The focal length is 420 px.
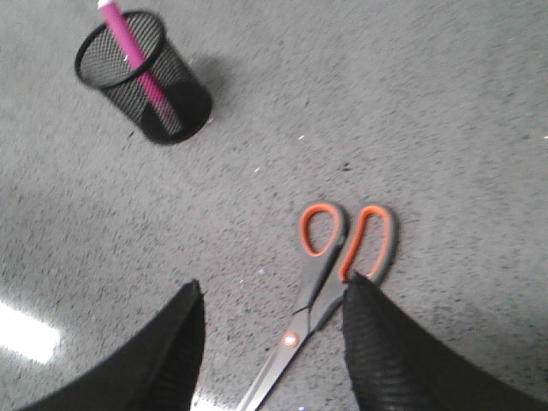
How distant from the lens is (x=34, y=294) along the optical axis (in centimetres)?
39.5

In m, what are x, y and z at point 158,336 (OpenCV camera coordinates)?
(-0.024, 0.028, 0.084)

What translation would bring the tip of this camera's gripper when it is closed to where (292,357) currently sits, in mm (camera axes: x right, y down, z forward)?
(10, 81, 178)

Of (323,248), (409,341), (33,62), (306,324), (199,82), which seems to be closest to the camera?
(409,341)

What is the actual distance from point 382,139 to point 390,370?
0.29 m

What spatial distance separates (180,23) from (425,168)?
1.166ft

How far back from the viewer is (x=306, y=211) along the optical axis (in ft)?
1.10

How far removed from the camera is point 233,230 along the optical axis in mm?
359

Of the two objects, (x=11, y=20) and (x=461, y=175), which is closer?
(x=461, y=175)

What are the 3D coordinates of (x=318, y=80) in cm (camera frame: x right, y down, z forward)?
(3.9, -11.3, 40.6)

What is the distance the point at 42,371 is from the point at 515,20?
50.3 centimetres

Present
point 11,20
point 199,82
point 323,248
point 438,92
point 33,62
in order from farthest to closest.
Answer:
point 11,20, point 33,62, point 199,82, point 438,92, point 323,248

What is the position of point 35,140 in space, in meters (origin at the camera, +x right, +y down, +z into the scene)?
(-0.286, -0.066, 0.500)

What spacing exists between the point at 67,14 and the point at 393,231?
573 mm

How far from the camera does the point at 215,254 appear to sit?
13.92 inches

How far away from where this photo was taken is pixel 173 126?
0.41m

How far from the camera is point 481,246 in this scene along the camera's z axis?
29.1 cm

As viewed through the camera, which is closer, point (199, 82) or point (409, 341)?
point (409, 341)

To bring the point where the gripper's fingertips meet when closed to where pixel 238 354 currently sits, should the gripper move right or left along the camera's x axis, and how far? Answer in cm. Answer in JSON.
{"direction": "left", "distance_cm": 2.9}

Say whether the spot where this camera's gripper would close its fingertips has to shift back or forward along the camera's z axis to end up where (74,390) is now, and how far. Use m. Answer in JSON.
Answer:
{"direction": "back", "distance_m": 0.050}

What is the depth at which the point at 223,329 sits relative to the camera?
322 mm

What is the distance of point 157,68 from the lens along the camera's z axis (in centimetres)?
37.5

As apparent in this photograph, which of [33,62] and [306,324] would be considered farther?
[33,62]

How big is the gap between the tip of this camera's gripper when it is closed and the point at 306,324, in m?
0.19

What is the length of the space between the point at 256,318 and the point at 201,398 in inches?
2.63

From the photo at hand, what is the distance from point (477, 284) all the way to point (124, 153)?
351mm

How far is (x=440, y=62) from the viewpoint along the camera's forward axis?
370mm
